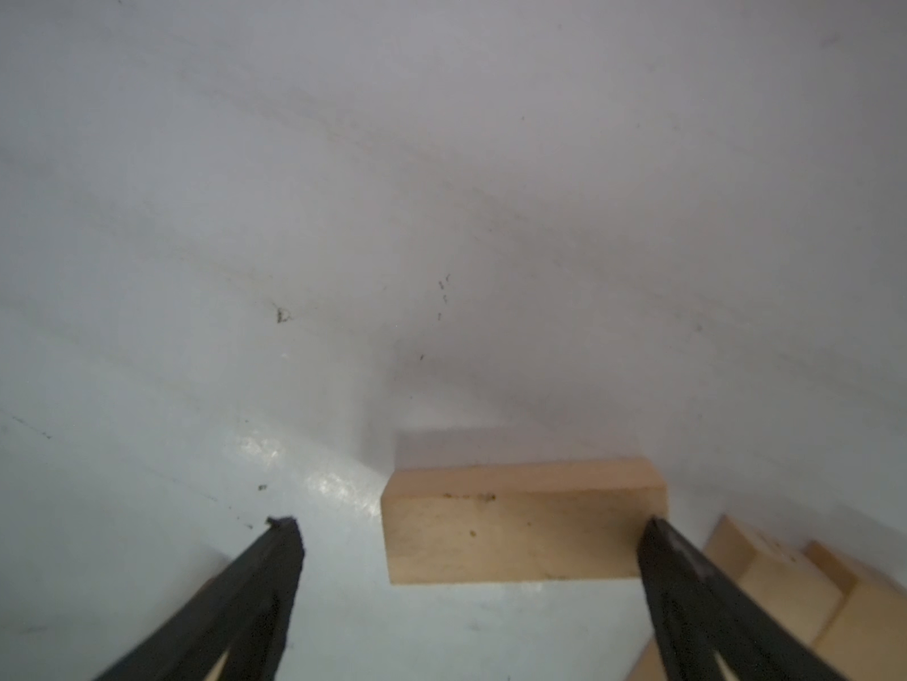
Operator: How far do I need to slide sideways to line up with the flat block seen at (522, 522), in mm?
Robot: right by 16 mm
Operator: Along the gripper's forward direction, how far do the fingertips have left to the flat block seen at (522, 522), in mm?
Robot: around 7 mm
